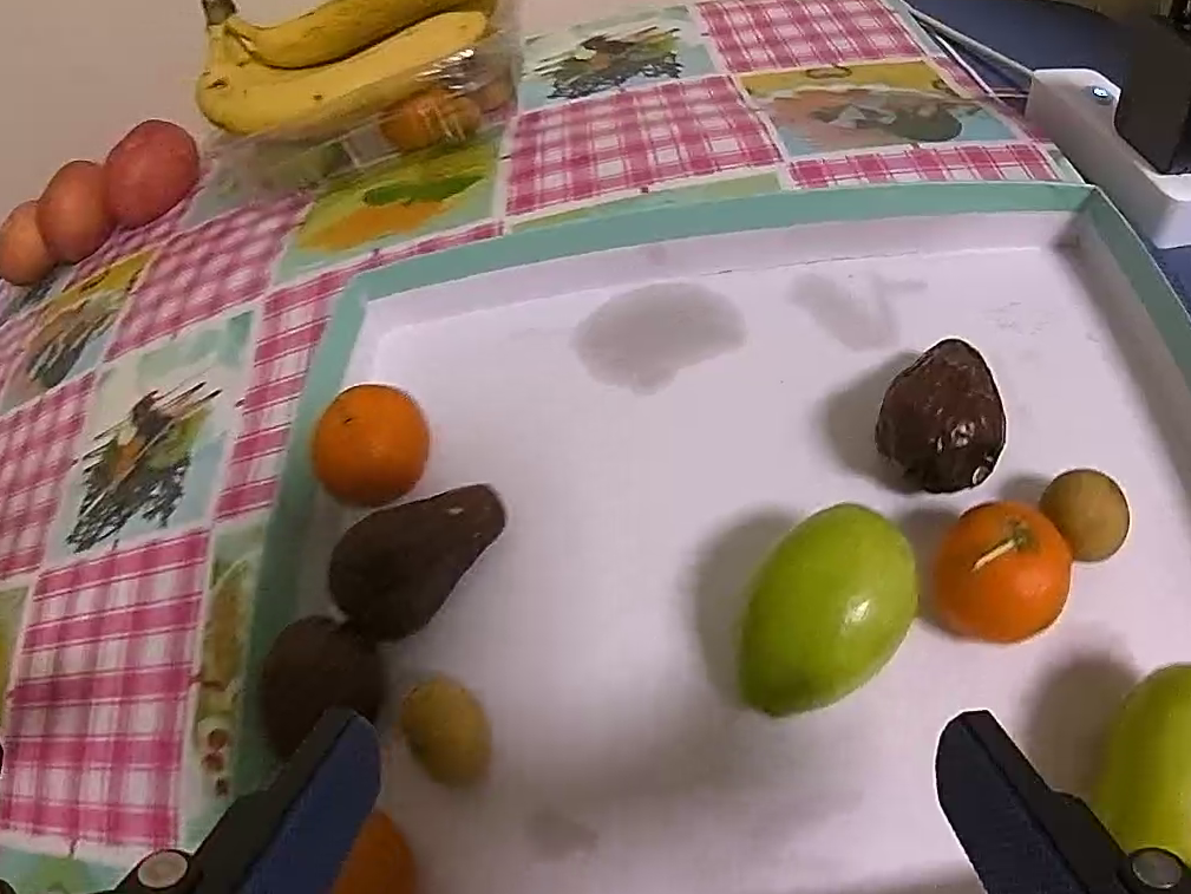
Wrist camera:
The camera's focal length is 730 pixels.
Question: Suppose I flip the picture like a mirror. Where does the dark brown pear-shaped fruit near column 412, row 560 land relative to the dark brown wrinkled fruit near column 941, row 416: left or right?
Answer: Right.

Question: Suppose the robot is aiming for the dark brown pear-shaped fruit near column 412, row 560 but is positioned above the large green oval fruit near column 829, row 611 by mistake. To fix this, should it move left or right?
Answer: Left.

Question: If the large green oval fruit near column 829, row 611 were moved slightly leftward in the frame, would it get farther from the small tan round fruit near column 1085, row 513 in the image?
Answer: Yes.

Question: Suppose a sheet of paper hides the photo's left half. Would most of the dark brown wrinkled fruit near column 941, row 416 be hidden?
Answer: No.

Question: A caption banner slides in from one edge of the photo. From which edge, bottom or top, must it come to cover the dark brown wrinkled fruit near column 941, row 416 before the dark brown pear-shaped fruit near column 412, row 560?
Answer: Top.

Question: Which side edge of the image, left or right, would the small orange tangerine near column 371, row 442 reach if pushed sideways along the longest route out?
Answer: Right.

